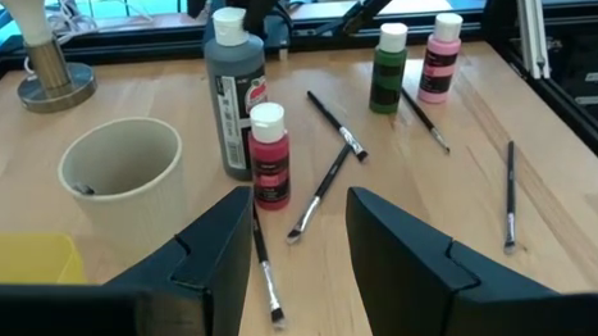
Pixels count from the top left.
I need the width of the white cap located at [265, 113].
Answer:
1.0in
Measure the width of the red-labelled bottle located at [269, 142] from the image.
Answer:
1.2in
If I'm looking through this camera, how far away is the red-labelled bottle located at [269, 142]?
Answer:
13.0in
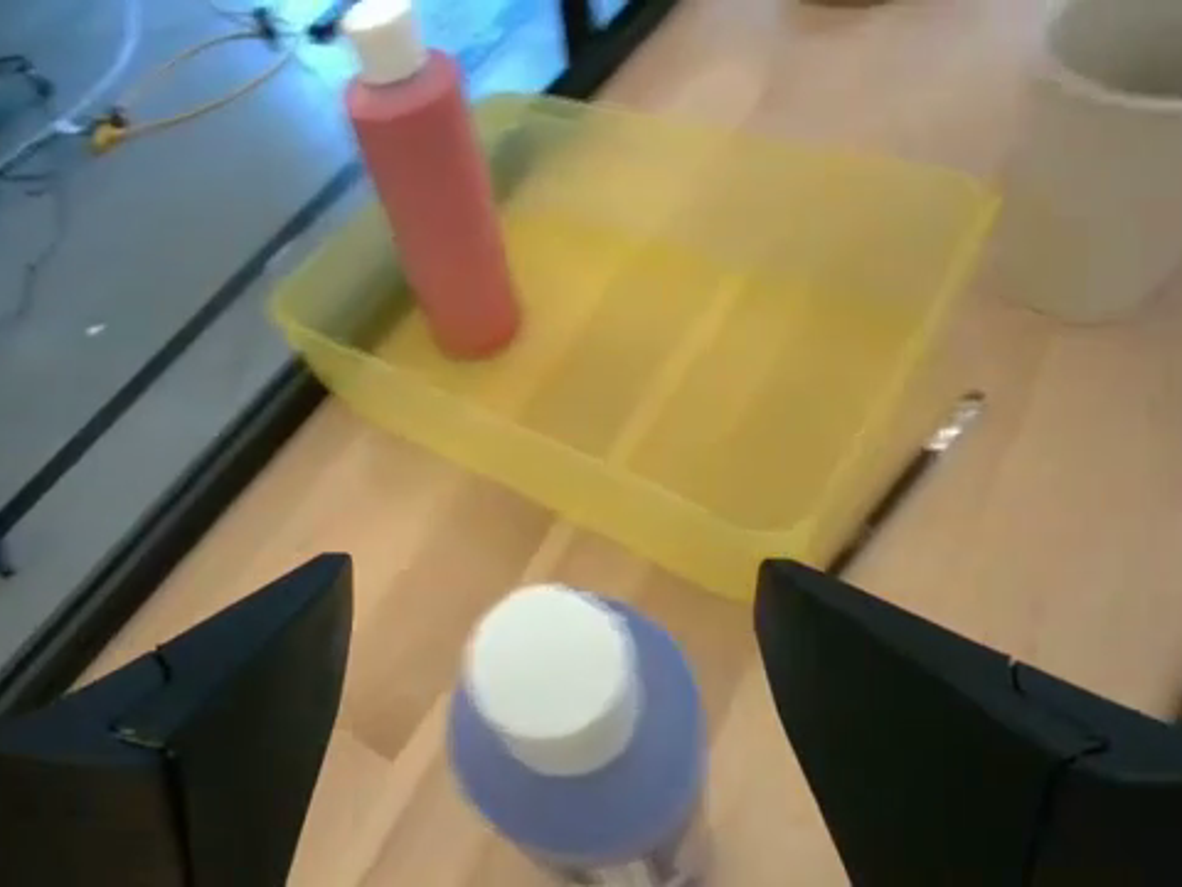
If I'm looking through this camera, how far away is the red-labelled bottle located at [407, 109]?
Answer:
11.8in
